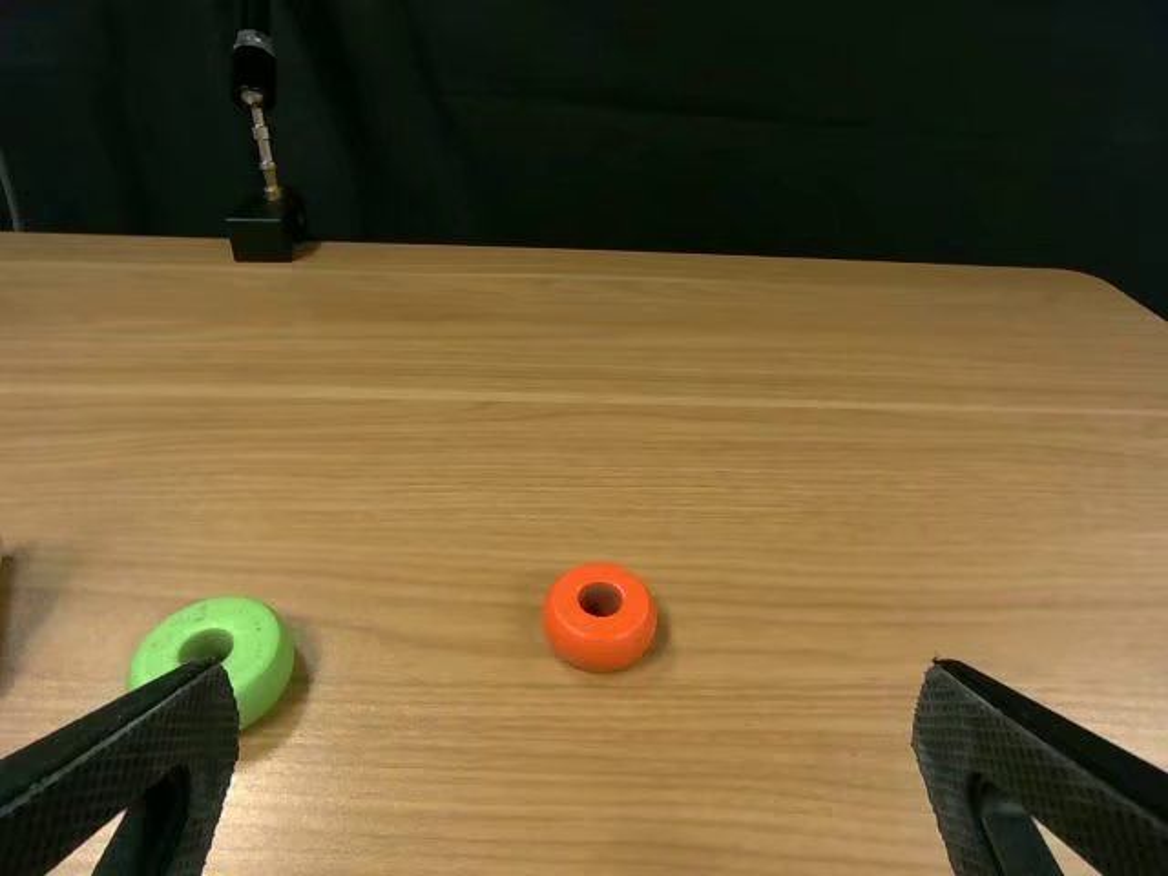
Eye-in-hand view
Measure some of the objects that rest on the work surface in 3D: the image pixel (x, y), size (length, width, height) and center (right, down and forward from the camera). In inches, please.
orange ring: [601, 615]; [1.6, 1.4, 0.9]; [0.2, 2.8, 10.7] in

